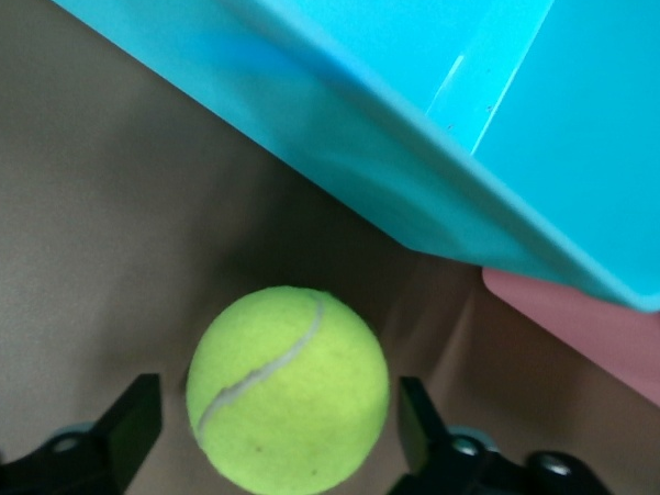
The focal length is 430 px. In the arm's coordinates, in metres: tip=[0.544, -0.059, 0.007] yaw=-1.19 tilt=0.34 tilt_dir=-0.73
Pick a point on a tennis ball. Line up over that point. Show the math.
Tennis ball: pixel (288, 385)
Going straight down, the gripper lands at: (283, 387)
Error right in the image ≈ -0.010 m
Error up in the image ≈ 0.016 m
Image right, in the arm's axes = (cos(yaw), sin(yaw)) = (cos(-1.19), sin(-1.19)) = (0.372, -0.928)
Image up, in the arm's axes = (-sin(yaw), cos(yaw)) = (0.928, 0.372)
Move = error right · image right + error up · image up = -0.010 · (0.372, -0.928) + 0.016 · (0.928, 0.372) = (0.011, 0.015) m
Goal = tip + move = (0.544, -0.059) + (0.011, 0.015) = (0.555, -0.044) m
Distance to move = √(0.011² + 0.015²) = 0.019 m
Lined up before moving (within 0.02 m)? 0.019 < 0.02, so yes
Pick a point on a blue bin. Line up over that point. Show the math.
Blue bin: pixel (473, 105)
Going straight down, the gripper lands at: (283, 387)
Error right in the image ≈ 0.106 m
Error up in the image ≈ 0.125 m
Image right, in the arm's axes = (cos(yaw), sin(yaw)) = (cos(-1.19), sin(-1.19)) = (0.372, -0.928)
Image up, in the arm's axes = (-sin(yaw), cos(yaw)) = (0.928, 0.372)
Move = error right · image right + error up · image up = 0.106 · (0.372, -0.928) + 0.125 · (0.928, 0.372) = (0.155, -0.052) m
Goal = tip + move = (0.544, -0.059) + (0.155, -0.052) = (0.699, -0.111) m
Distance to move = √(0.155² + (-0.052)²) = 0.163 m
Lined up before moving (within 0.02 m)? 0.163 ≥ 0.02, so no
